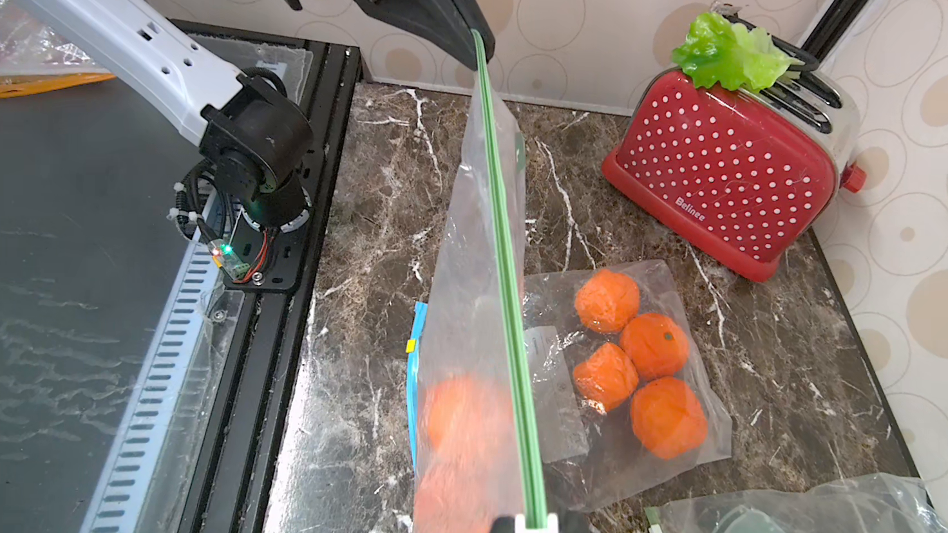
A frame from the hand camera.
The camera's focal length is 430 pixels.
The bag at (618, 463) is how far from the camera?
Approximately 45.5 cm
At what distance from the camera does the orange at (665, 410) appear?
Approximately 42.3 cm
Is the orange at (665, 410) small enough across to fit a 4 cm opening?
No
